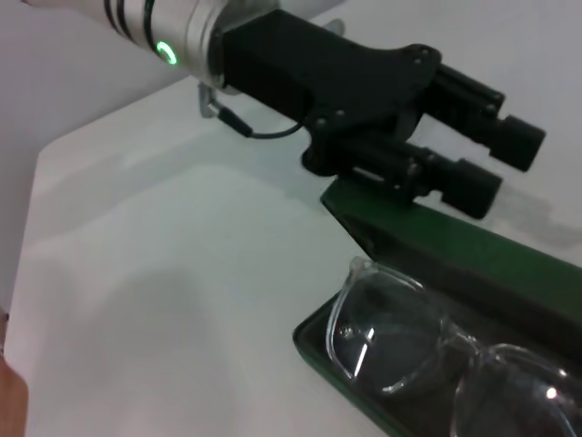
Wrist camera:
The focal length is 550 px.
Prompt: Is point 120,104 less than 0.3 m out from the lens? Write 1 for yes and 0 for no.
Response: 0

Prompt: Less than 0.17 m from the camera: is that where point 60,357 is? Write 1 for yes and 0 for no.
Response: 0

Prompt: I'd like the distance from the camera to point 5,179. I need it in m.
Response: 0.685

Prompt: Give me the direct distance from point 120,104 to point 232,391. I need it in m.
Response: 0.498

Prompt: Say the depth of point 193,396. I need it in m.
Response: 0.298

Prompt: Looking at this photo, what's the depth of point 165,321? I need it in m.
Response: 0.354

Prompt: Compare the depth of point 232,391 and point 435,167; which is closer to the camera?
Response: point 435,167

